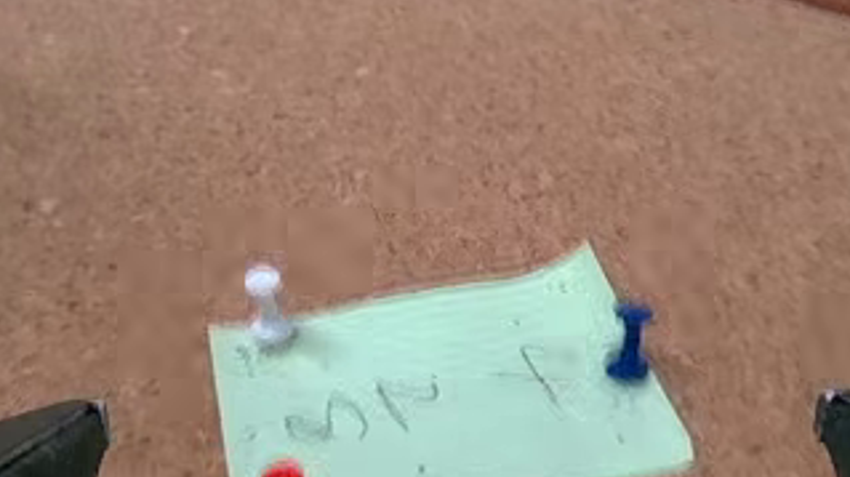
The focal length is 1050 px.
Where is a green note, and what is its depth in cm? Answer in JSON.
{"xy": [430, 403], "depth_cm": 17.8}
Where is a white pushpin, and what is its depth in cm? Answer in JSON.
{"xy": [270, 329], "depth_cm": 18.9}
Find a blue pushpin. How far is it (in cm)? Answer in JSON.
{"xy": [630, 369], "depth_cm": 18.0}
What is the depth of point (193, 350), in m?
0.190
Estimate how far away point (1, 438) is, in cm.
8.9
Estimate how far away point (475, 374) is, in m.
0.183
